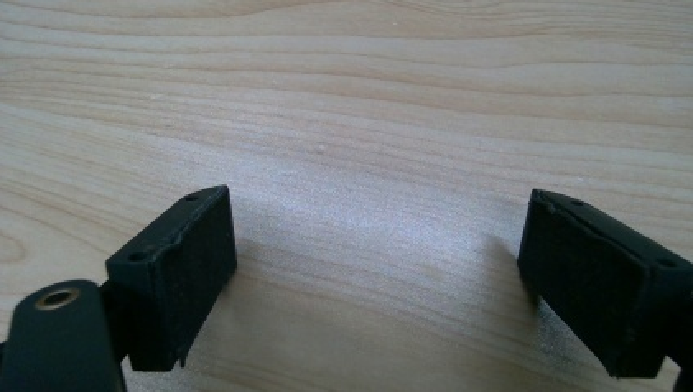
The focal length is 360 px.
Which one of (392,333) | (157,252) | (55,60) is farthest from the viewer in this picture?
(55,60)

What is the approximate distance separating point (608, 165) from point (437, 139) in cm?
5.6

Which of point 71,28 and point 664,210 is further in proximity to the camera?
point 71,28

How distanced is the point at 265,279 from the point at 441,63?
101 mm

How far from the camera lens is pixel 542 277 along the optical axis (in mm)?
81

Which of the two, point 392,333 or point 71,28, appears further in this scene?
point 71,28

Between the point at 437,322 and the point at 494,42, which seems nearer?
the point at 437,322

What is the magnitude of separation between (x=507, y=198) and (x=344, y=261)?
0.054 metres

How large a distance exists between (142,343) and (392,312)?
0.058 meters

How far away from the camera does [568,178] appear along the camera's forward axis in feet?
0.371

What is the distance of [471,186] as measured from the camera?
11.2 centimetres

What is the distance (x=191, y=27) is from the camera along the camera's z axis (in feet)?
0.476

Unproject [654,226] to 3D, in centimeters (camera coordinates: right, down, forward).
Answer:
(9.2, 0.9, 10.6)

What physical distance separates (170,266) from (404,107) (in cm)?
9.2

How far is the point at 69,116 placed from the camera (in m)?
0.124

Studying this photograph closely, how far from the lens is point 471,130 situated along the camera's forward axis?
122mm

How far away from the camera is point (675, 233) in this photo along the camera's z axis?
105mm

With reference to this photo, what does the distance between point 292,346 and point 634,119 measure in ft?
0.447

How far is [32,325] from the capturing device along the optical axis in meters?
0.053

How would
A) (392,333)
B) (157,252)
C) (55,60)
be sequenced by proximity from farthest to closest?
(55,60) > (392,333) > (157,252)

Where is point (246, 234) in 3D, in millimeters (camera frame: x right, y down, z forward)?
(-29, 11, 104)

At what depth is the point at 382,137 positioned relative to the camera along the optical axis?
0.120 meters

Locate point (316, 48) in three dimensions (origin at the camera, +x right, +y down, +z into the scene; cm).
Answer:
(-1.2, -5.8, 13.9)
